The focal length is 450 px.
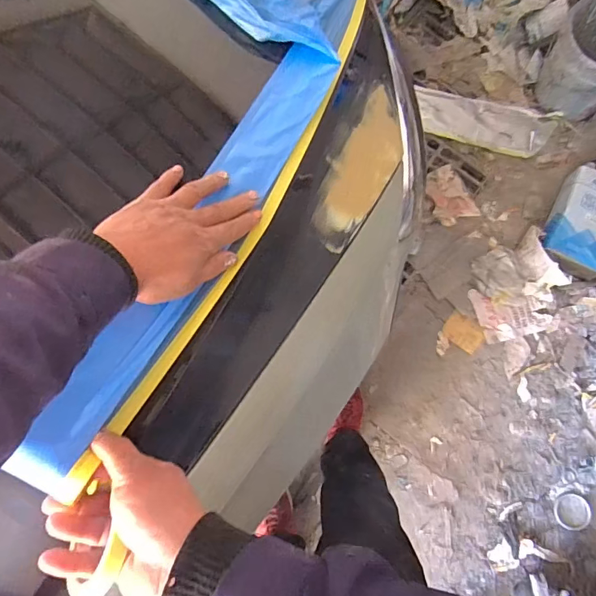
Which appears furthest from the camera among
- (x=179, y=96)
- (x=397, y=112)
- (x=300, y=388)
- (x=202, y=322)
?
(x=179, y=96)

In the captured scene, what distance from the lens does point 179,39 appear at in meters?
2.01

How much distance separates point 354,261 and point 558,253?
37.97 inches

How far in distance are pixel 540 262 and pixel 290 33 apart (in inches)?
41.54

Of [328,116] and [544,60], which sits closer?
[328,116]

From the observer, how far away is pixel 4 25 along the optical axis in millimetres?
1480

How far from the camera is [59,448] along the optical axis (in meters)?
0.38

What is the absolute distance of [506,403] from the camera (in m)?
1.31

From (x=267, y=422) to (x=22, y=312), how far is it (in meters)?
0.32

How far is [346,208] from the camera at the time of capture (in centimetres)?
60.0

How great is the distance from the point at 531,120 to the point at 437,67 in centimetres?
35.9

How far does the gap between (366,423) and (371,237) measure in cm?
81.4

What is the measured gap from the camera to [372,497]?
33.12 inches

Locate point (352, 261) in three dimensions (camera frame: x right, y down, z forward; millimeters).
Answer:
(74, -48, 605)

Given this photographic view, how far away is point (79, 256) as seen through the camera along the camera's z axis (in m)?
0.34

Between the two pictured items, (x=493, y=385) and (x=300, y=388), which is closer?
(x=300, y=388)

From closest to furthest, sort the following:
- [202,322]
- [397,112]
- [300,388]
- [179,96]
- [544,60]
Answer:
[202,322] < [300,388] < [397,112] < [179,96] < [544,60]

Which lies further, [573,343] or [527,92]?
[527,92]

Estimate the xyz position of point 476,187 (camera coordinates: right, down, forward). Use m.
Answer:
(0.579, -0.355, 1.451)

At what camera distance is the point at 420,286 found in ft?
4.53

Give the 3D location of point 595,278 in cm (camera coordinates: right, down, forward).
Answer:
(89.4, -5.7, 131.3)

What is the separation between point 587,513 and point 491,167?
1.08 metres

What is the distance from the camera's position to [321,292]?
575 millimetres
